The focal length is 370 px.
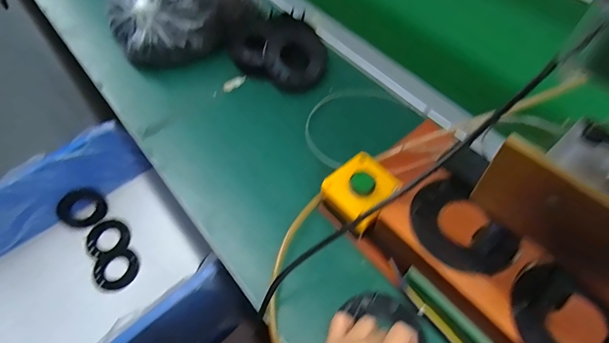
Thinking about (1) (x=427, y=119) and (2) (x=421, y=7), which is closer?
(1) (x=427, y=119)

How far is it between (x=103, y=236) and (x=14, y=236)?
0.515 feet

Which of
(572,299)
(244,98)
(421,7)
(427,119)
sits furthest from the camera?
(421,7)

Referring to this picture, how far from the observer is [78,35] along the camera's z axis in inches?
26.39

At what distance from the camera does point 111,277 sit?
77.8cm

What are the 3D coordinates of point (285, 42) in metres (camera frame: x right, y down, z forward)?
(-0.029, -0.197, 0.565)

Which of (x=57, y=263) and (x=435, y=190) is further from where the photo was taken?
(x=57, y=263)

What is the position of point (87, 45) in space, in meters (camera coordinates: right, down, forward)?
(-0.387, -0.224, 0.659)

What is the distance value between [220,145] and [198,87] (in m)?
0.113

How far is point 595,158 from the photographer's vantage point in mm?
213

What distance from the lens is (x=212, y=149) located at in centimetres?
53.1

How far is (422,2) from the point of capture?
2.384ft

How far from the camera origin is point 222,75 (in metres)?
0.592

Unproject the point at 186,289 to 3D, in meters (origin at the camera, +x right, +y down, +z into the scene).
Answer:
(-0.185, 0.185, 0.581)

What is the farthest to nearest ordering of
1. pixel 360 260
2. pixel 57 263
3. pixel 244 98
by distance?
1. pixel 57 263
2. pixel 244 98
3. pixel 360 260

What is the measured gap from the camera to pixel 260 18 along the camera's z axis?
63.6cm

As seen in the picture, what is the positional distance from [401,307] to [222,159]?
0.306 meters

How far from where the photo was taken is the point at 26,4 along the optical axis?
172.8 centimetres

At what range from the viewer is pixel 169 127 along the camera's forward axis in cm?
54.6

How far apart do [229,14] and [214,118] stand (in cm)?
18.1

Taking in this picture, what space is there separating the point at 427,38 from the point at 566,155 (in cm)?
61.5

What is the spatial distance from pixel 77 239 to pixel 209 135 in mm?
514
